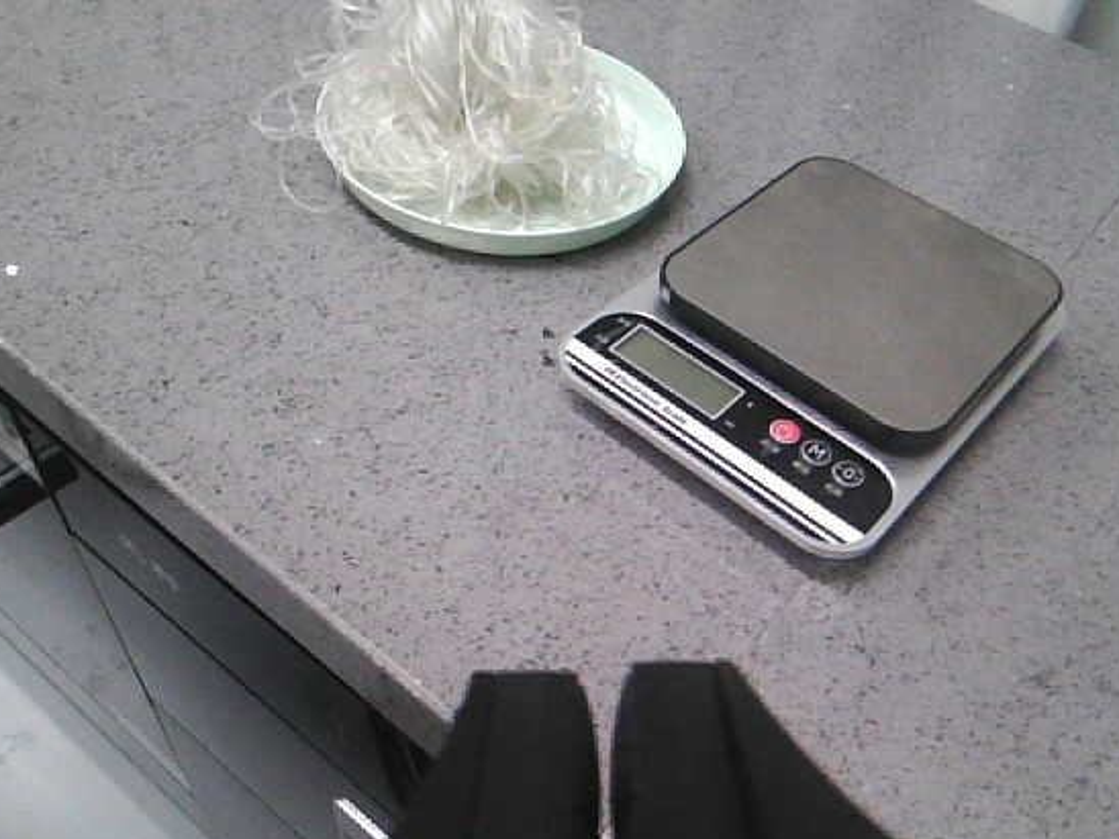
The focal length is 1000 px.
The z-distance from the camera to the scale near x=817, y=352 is 399 millimeters.
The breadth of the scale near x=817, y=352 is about 141 millimeters.
